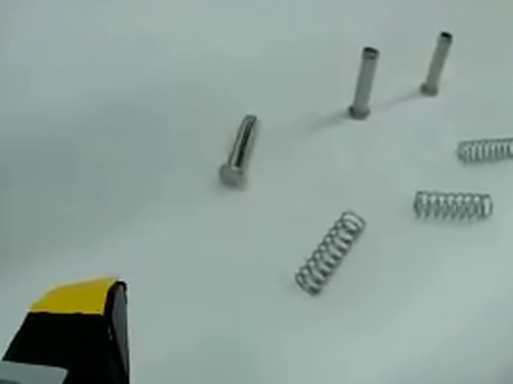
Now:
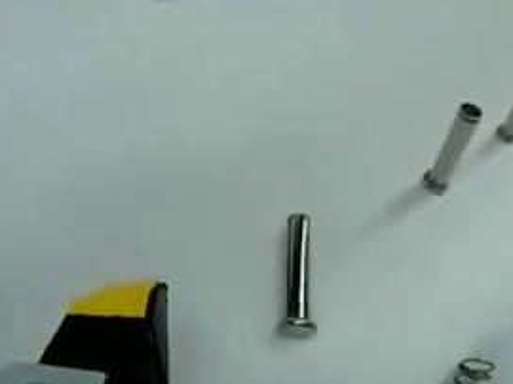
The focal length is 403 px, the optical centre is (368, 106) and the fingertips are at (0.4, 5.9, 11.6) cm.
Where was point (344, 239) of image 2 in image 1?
[281, 139]
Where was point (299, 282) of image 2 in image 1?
[242, 151]
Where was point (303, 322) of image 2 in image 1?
[238, 170]
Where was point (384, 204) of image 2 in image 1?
[315, 121]
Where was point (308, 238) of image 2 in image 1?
[255, 131]
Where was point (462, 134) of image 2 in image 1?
[368, 69]
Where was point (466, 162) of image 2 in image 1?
[385, 101]
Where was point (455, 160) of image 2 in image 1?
[367, 92]
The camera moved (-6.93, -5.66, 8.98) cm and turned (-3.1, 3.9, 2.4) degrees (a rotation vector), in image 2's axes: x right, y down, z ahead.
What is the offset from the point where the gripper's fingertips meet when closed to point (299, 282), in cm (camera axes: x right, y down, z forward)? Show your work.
Same point in image 1: (242, 151)
Lens distortion: too large to triangulate
Estimated depth ≈ 16.1 cm
Right of the camera ≈ -3.0 cm
Down from the camera ≈ 7.6 cm
Offset = (right, down, depth) - fingertips = (-3.0, 7.6, 16.1) - (0.4, 5.9, 11.6) = (-3.4, 1.7, 4.5) cm
Between the fingers? no
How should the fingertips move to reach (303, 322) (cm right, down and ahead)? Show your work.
Same point in image 1: (238, 170)
Lens distortion: too large to triangulate
Estimated depth ≈ 14.4 cm
Right of the camera ≈ -2.6 cm
Down from the camera ≈ 8.6 cm
Offset = (right, down, depth) - fingertips = (-2.6, 8.6, 14.4) - (0.4, 5.9, 11.6) = (-3.0, 2.7, 2.8) cm
Between the fingers? no
